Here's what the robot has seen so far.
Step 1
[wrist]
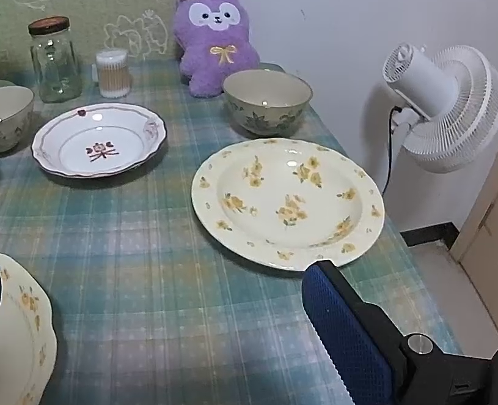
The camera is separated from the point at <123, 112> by 51 cm.
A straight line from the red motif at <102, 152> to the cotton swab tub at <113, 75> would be 18 cm long.
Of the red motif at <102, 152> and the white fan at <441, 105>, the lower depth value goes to the red motif.
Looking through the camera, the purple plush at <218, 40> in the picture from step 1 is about 58 cm away.
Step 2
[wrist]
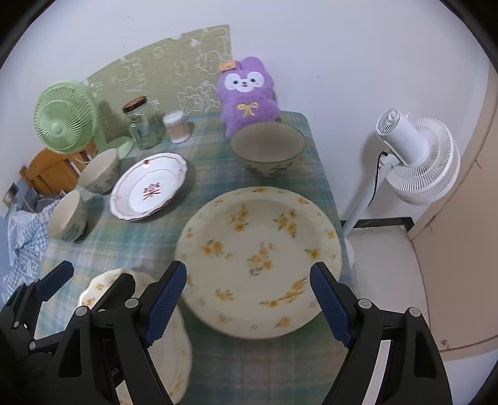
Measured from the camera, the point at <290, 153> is 31 cm away.
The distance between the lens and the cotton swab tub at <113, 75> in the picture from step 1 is 57 cm.
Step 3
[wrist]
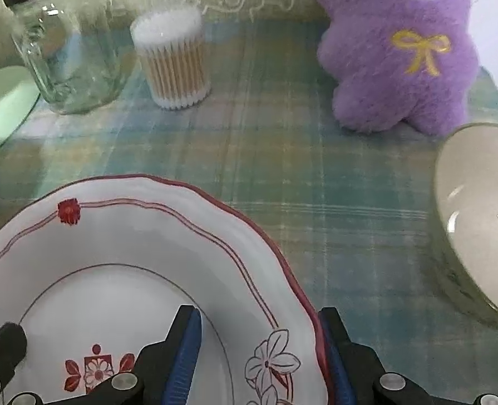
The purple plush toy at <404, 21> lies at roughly 20 cm from the camera.
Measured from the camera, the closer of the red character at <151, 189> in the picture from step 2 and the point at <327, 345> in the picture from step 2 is the point at <327, 345> in the picture from step 2.
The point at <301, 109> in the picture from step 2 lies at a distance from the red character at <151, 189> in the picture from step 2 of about 46 cm.
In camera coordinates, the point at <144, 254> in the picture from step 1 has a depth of 36 cm.
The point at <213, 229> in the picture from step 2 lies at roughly 26 cm from the camera.
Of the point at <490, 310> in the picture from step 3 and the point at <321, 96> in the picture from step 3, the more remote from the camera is the point at <321, 96> in the picture from step 3.
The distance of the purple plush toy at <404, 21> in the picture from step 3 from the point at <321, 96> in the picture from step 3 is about 10 cm.
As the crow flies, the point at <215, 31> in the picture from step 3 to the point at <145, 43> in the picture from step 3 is 13 cm.
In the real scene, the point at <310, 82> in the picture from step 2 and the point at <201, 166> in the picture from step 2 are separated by 38 cm, point to point.
